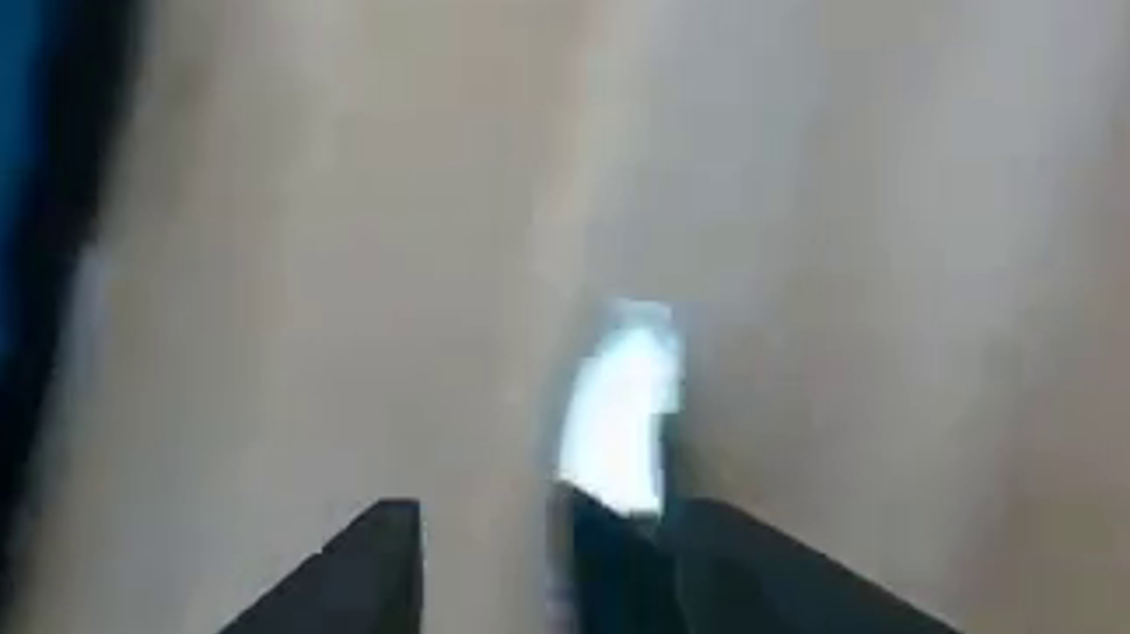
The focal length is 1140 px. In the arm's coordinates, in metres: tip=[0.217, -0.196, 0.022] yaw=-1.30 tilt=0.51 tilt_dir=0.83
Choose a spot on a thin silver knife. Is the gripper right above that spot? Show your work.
Thin silver knife: pixel (617, 429)
Going straight down, the gripper lands at: (602, 526)
Offset right in the picture: about 0.003 m
Offset up in the picture: about 0.013 m
Picture right, in the arm's axes = (cos(yaw), sin(yaw)) = (cos(-1.30), sin(-1.30)) = (0.267, -0.964)
Picture up, in the arm's axes = (-sin(yaw), cos(yaw)) = (0.964, 0.267)
Move = offset right * picture right + offset up * picture up = 0.003 * (0.267, -0.964) + 0.013 * (0.964, 0.267) = (0.013, 0.001) m
Goal = tip + move = (0.217, -0.196) + (0.013, 0.001) = (0.230, -0.195) m
Length of the move = sqrt(0.013^2 + 0.001^2) = 0.013 m
Lined up (within 0.02 m)? 0.013 < 0.02, so yes
